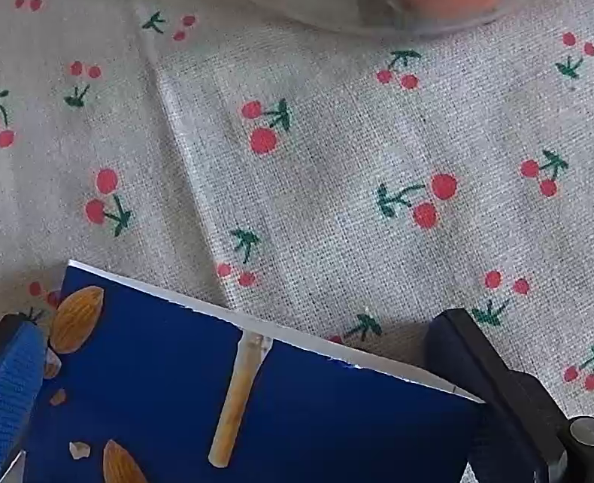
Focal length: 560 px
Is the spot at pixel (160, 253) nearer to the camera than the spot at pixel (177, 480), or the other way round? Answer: The spot at pixel (177, 480) is in front.
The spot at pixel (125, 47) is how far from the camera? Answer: It's 0.143 metres away.
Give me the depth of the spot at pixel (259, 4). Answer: The depth is 0.139 metres.
